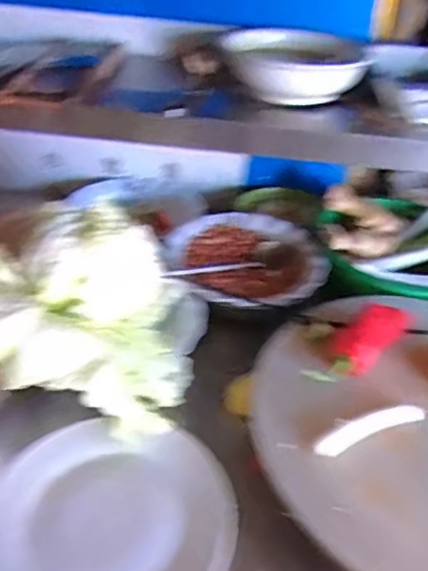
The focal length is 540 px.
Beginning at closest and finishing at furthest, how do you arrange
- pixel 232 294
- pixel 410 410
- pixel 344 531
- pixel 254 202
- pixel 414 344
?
pixel 344 531, pixel 410 410, pixel 414 344, pixel 232 294, pixel 254 202

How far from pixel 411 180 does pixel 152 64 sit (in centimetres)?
59.5

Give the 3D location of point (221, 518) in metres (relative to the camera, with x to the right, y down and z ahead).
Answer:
(0.008, 0.251, 0.597)

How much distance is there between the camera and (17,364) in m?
0.58

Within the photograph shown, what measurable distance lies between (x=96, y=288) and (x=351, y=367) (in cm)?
31.5

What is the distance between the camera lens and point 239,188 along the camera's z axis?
111.7cm

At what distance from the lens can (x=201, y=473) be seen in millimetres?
623

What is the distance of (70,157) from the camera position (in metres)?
1.11

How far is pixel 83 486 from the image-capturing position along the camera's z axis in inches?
24.58

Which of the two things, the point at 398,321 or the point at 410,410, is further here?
the point at 398,321

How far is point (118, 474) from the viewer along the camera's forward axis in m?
0.63

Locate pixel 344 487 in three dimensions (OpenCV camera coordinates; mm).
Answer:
(129, 197, 532)

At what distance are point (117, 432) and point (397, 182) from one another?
0.82 meters

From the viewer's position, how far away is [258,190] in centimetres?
109.5

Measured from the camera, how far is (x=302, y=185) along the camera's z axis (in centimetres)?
106.4

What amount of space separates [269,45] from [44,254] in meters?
0.52

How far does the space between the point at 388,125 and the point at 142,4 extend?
2.145 feet

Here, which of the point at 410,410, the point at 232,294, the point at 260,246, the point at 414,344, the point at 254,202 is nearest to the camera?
the point at 410,410

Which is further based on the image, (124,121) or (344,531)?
(124,121)

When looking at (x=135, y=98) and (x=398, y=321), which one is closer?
(x=398, y=321)

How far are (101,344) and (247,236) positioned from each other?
0.39 metres

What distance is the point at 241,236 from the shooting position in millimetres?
926

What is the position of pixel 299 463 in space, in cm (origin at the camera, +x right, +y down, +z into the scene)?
(8.6, 17.7, 54.3)
